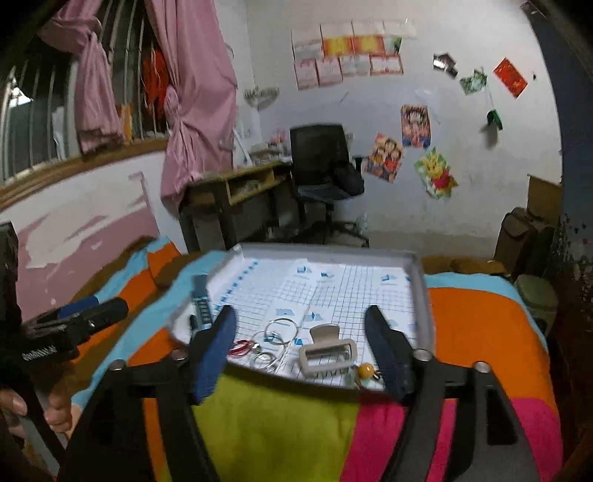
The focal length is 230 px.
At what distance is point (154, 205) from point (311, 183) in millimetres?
1079

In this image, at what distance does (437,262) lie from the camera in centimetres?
53.5

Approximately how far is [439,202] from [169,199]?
2056mm

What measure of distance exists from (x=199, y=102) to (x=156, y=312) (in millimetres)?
1351

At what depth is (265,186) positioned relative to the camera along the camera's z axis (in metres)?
1.420

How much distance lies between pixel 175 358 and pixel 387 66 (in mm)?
2182

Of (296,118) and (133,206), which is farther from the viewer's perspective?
(296,118)

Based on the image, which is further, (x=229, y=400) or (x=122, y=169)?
(x=122, y=169)

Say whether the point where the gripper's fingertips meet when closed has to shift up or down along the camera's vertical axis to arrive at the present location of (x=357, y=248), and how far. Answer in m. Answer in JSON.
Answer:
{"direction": "up", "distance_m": 0.039}

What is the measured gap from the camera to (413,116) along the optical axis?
1472 millimetres

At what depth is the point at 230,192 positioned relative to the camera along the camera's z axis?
110.5cm

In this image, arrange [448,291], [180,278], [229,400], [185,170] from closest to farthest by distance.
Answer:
[229,400] → [448,291] → [180,278] → [185,170]

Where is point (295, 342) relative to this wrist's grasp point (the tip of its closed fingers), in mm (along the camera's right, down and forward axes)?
(-4, 80, 142)

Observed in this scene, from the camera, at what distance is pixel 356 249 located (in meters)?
0.398

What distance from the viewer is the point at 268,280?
0.388 meters

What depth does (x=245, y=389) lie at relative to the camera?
0.762 ft

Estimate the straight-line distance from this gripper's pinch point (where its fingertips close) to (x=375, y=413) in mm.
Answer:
169

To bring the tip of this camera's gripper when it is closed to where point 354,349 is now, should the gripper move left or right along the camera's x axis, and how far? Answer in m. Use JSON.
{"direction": "right", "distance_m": 0.059}

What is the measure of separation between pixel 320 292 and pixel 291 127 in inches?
75.96

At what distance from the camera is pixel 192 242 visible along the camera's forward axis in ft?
4.024

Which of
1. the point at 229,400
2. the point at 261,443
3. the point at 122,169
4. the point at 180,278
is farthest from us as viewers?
the point at 122,169

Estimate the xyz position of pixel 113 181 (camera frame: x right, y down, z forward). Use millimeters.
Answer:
(-850, -316, 754)

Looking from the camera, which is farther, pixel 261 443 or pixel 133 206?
pixel 133 206

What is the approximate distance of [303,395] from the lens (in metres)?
0.218

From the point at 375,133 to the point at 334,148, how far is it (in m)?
0.398

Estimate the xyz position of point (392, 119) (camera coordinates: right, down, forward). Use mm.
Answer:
(787, -1084, 1553)

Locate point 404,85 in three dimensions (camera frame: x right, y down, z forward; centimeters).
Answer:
(88.2, -137.3, 137.0)
